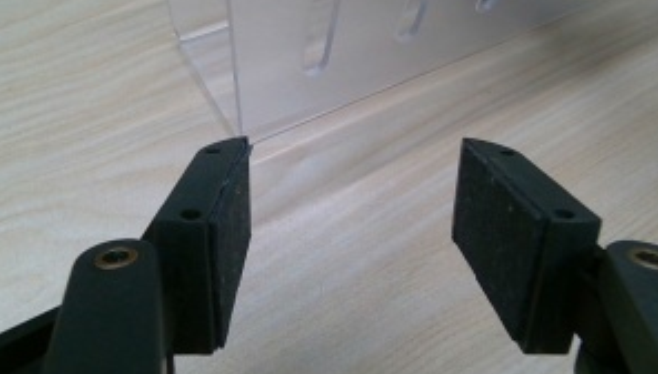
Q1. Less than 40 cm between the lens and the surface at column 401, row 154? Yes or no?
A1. Yes

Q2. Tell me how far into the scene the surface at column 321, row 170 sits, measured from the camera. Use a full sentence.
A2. Relative to the camera, the surface at column 321, row 170 sits at a depth of 17.5 cm.

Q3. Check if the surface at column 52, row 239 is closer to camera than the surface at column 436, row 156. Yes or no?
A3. Yes

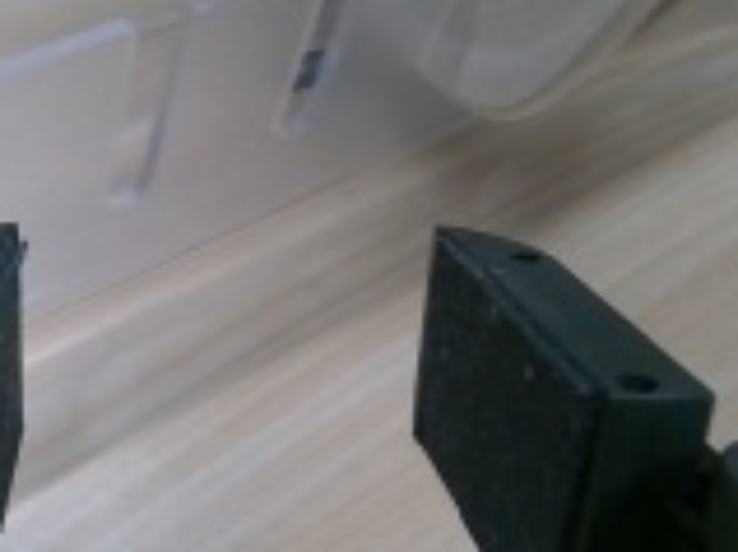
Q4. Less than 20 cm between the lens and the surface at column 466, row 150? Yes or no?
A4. No

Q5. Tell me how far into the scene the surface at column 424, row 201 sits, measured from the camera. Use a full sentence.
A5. Relative to the camera, the surface at column 424, row 201 sits at a depth of 23.6 cm.

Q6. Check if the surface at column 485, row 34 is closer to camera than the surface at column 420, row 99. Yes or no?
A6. Yes

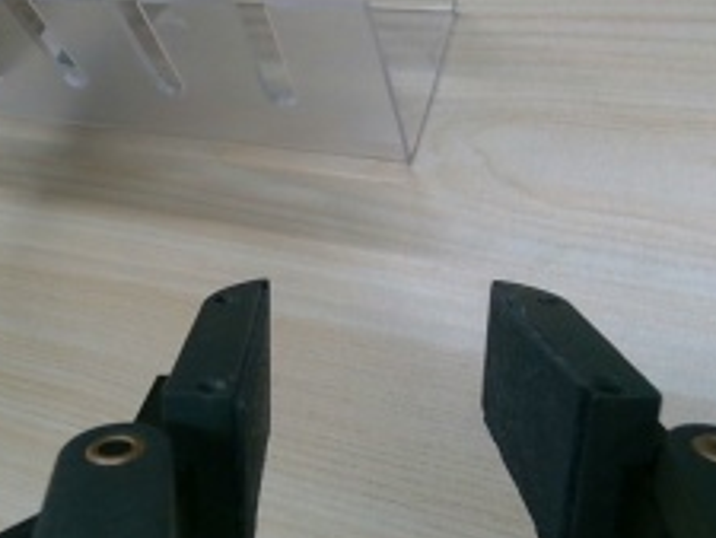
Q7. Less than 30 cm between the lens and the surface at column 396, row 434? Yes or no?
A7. Yes

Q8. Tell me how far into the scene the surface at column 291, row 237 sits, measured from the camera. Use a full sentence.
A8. Relative to the camera, the surface at column 291, row 237 sits at a depth of 21.9 cm.

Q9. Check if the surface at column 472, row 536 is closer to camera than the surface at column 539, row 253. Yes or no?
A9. Yes

